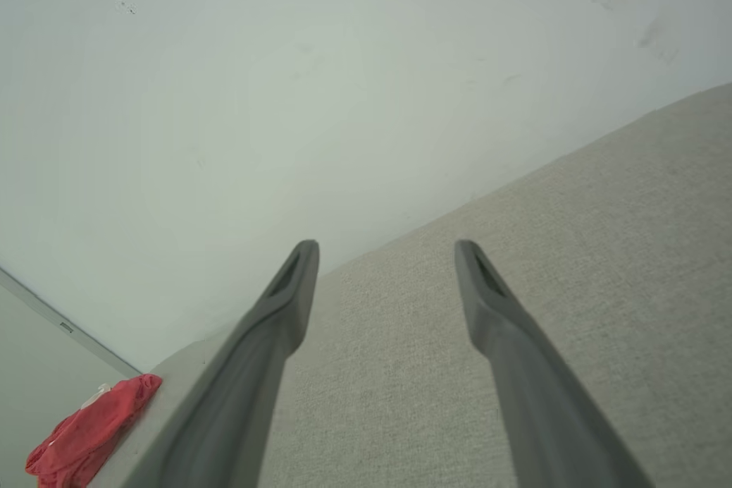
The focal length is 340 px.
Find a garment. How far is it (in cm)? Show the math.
Position in the image: (73, 451)
Endpoints: (77, 411), (114, 447)
Span in the image = sqrt((114 - 77)**2 + (447 - 411)**2) = 52 px
Physical span ~ 7.2 cm
Depth = focal length * physical span / span in the image = 340 * 7.2 / 52 = 47.1 cm
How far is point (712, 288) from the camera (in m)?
0.197
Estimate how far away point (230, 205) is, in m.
0.707
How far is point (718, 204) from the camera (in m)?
0.237
